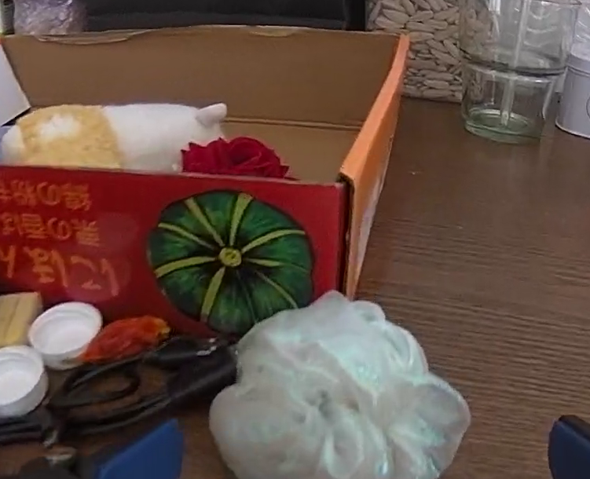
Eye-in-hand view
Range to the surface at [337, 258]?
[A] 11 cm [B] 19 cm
B
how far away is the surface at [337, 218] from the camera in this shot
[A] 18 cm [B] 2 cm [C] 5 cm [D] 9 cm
A
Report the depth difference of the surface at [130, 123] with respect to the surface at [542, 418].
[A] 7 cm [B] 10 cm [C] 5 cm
B
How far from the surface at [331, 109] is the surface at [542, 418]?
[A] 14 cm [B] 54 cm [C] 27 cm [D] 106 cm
C
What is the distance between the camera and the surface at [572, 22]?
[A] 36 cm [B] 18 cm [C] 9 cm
A
